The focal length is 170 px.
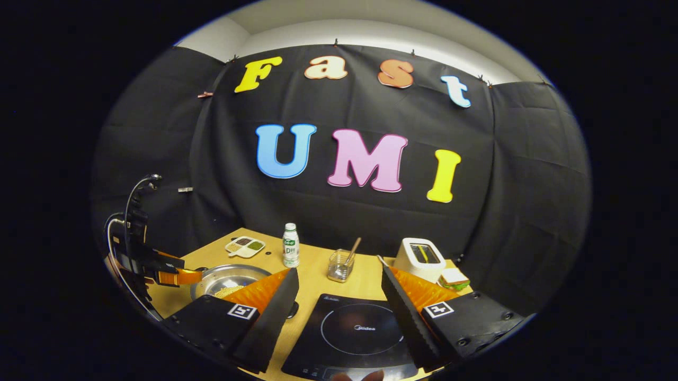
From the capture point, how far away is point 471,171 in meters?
0.795

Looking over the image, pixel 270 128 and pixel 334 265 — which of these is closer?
pixel 334 265

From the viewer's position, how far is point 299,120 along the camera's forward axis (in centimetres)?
82.2

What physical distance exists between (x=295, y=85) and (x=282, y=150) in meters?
0.454

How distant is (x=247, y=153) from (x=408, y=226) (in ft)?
3.309

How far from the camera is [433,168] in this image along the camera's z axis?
0.825 meters

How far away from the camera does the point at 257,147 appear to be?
0.823m

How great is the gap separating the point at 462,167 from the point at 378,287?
0.855 meters

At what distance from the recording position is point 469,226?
844 millimetres

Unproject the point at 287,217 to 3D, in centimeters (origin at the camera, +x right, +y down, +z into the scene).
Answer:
(-30.1, 14.8, 93.7)

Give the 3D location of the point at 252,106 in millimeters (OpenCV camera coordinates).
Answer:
(-505, -584, 770)

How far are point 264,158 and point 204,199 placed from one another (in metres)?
0.493

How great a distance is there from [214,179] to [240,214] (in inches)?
11.42

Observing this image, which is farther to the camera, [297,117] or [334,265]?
[297,117]

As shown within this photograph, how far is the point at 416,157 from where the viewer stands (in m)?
0.828

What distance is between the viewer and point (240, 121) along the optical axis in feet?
2.561

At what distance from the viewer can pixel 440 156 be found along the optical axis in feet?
2.658

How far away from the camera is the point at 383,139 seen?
829 millimetres

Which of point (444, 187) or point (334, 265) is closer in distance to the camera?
point (334, 265)

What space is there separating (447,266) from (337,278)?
1.744ft

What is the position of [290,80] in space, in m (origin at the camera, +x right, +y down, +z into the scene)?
(-0.288, -0.754, 0.752)
